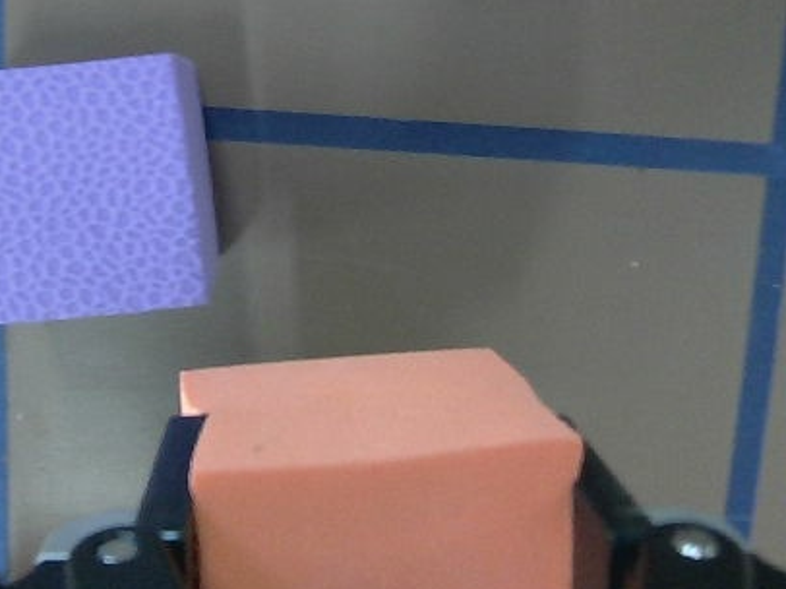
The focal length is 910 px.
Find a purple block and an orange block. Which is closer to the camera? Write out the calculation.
Purple block: pixel (70, 169), depth ≈ 21.0 cm
Orange block: pixel (384, 495), depth ≈ 13.3 cm
Compare the depths: 13.3 < 21.0
Answer: orange block
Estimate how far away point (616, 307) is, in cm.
28.4
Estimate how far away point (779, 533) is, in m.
0.298
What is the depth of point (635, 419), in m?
0.291
